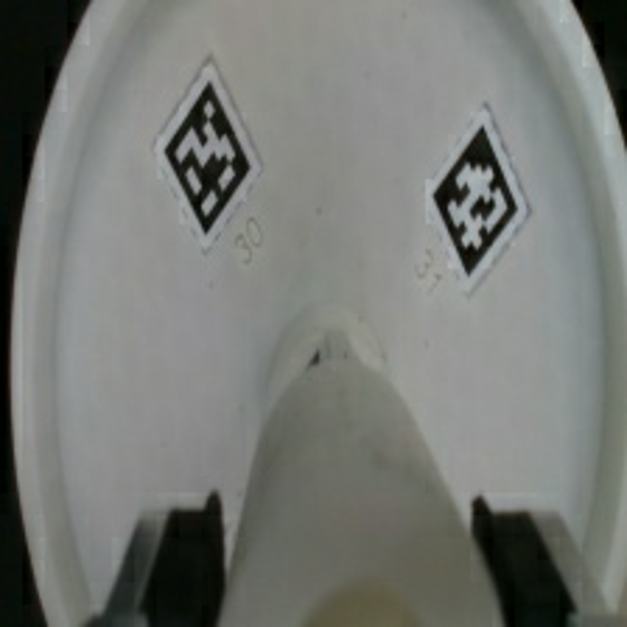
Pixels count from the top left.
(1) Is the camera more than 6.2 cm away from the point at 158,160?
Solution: Yes.
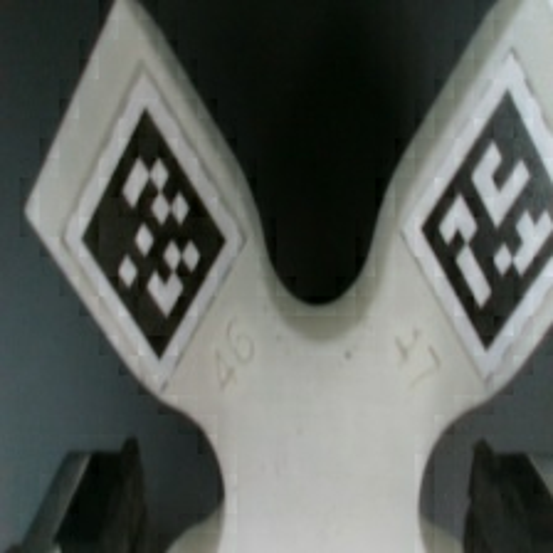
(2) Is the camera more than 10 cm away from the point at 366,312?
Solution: No.
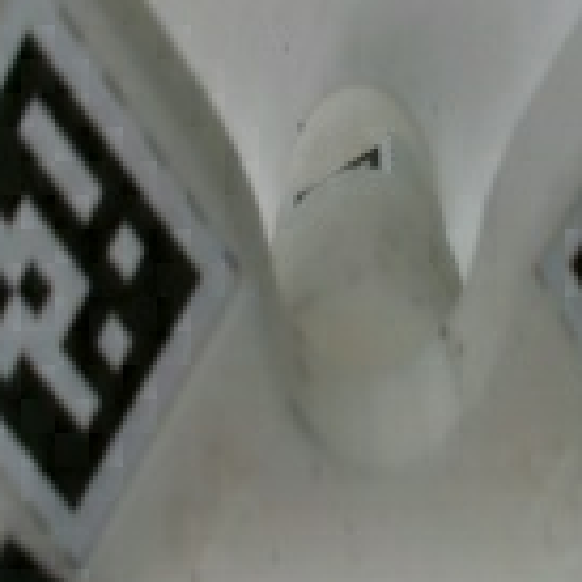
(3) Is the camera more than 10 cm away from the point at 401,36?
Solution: Yes.
